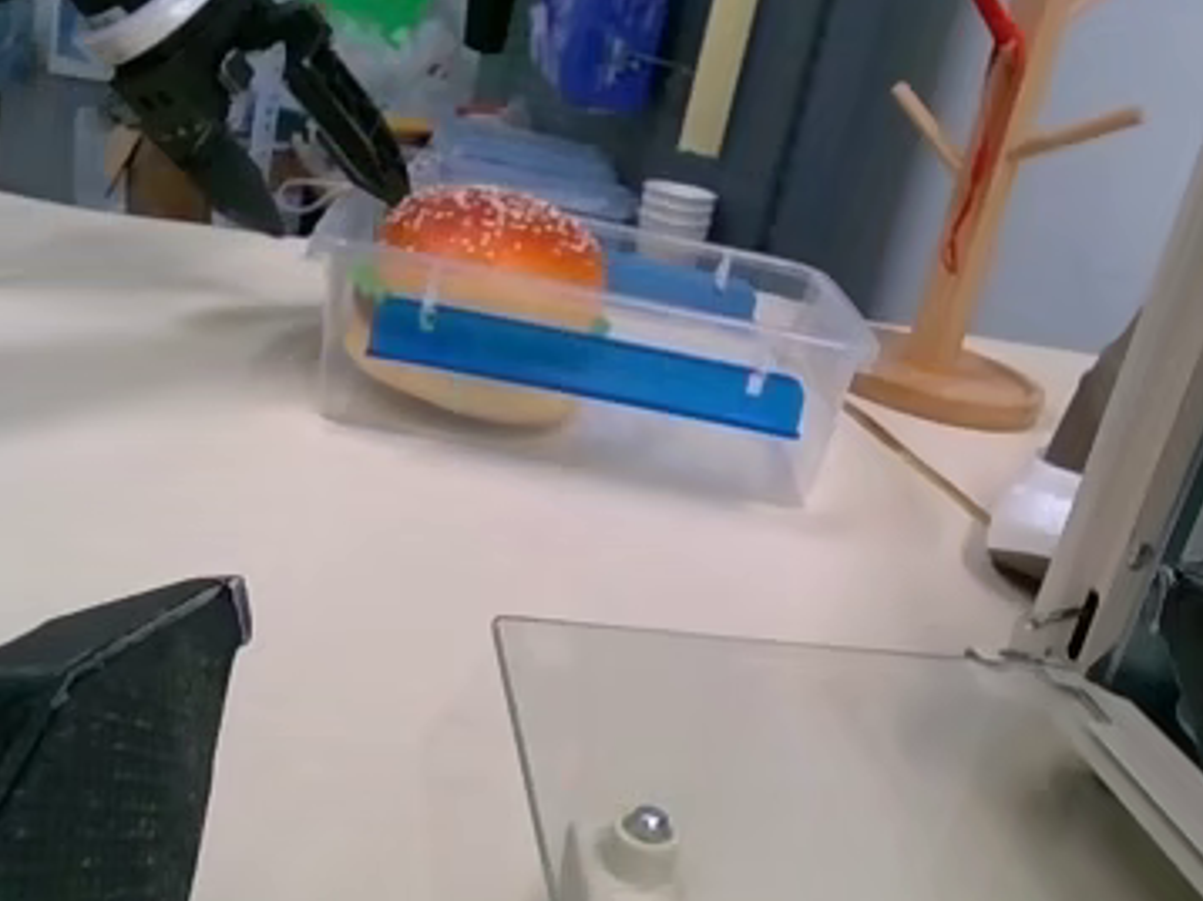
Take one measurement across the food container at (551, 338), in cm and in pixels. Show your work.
Actual span: about 18.4 cm
Endpoints: (327, 298), (846, 392)
Apparent span = sqrt((846 - 327)^2 + (392 - 298)^2) = 527 px
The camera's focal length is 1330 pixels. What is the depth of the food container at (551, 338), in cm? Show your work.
Depth = focal length * actual span / apparent span = 1330 * 18.4 / 527 = 46.4 cm
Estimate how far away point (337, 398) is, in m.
0.469
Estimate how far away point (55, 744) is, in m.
0.070
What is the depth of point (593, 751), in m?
0.321
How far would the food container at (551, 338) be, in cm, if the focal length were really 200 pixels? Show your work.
Depth = focal length * actual span / apparent span = 200 * 18.4 / 527 = 7.0 cm
